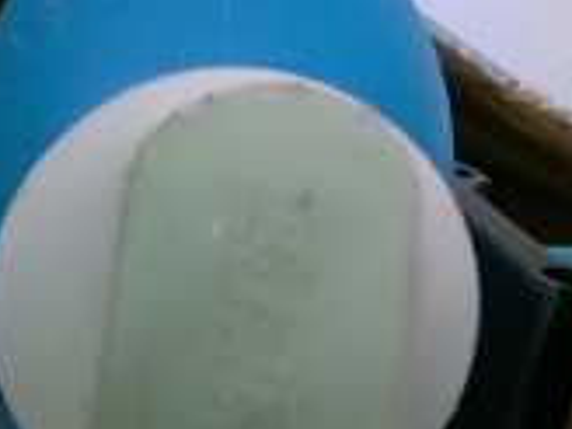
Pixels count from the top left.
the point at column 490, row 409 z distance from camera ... 0.09 m.
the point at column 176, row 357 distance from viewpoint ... 0.06 m.
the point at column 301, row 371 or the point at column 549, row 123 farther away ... The point at column 549, row 123.
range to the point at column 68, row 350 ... 0.06 m.
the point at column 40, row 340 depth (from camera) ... 0.06 m.
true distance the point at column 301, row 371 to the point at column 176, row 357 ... 0.01 m.
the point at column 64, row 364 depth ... 0.06 m.
